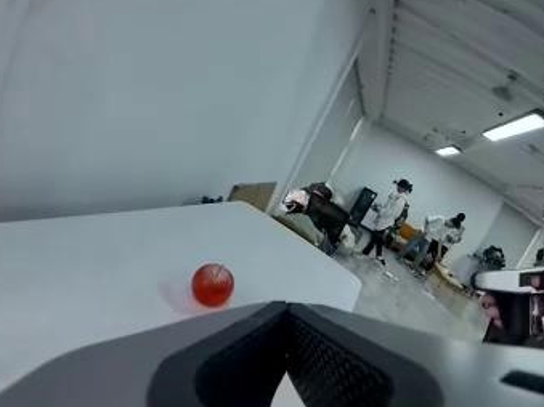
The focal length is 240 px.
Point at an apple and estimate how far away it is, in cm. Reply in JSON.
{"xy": [214, 286], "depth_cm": 40.4}
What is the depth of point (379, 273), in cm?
384.6
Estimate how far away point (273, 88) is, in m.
1.13
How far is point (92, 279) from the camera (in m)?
0.34
